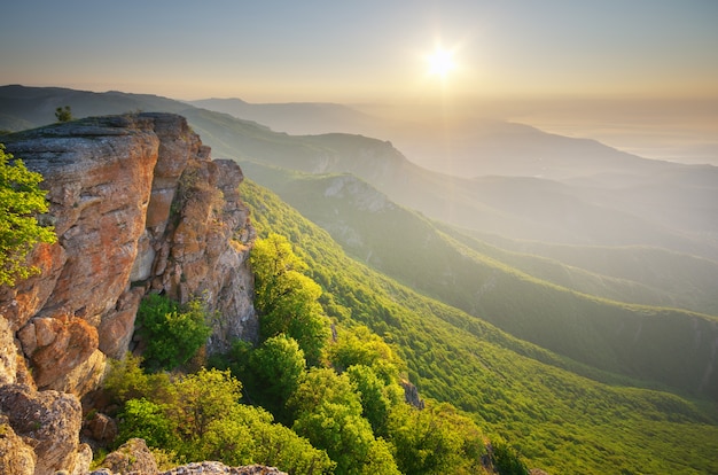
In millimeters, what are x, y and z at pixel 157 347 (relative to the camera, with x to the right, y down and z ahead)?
(-16793, 9138, 28109)

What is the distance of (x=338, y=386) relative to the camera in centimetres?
3444

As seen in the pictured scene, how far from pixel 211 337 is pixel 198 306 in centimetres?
656

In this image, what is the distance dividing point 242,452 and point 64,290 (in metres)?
15.3

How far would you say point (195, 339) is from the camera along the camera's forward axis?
1176 inches

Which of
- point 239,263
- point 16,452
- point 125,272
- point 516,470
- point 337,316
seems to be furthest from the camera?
point 337,316

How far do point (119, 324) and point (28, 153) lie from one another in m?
12.8

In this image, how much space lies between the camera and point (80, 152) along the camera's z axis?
840 inches

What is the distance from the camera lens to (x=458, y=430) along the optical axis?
39875mm

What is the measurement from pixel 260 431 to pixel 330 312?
48.8 m

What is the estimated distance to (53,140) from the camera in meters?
21.4

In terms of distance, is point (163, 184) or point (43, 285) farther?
point (163, 184)

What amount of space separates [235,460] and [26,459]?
13119 mm

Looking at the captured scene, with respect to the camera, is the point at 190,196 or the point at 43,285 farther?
the point at 190,196

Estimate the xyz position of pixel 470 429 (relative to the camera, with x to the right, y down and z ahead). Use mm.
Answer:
(14396, 24732, 43375)

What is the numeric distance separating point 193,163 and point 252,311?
19.2 metres

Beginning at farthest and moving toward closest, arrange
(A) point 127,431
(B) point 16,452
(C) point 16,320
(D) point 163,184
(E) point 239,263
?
1. (E) point 239,263
2. (D) point 163,184
3. (A) point 127,431
4. (C) point 16,320
5. (B) point 16,452

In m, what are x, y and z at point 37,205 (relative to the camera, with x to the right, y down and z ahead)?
(-15.56, -1.53, 16.30)

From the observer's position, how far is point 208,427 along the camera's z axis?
23.2 metres

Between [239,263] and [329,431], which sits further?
[239,263]

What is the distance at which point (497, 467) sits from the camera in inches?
1954

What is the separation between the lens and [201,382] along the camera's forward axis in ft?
86.5

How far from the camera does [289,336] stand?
132 ft
